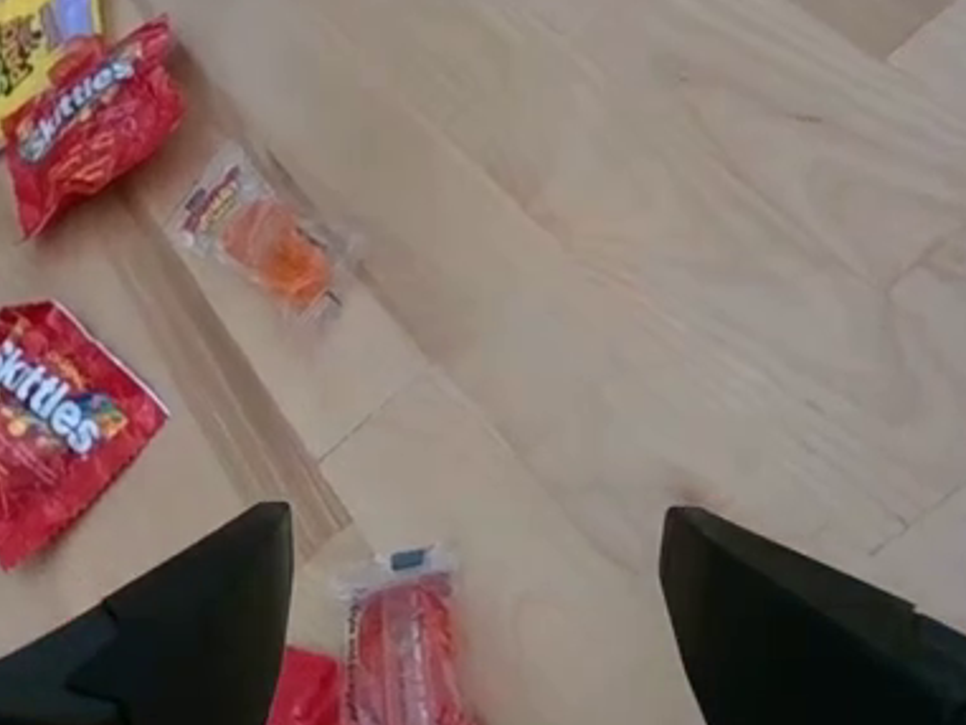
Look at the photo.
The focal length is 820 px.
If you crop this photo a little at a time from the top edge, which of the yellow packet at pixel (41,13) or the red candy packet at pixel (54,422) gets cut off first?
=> the yellow packet
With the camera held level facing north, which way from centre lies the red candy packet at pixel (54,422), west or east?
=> west
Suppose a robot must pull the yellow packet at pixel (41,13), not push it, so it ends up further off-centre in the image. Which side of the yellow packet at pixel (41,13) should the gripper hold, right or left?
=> left
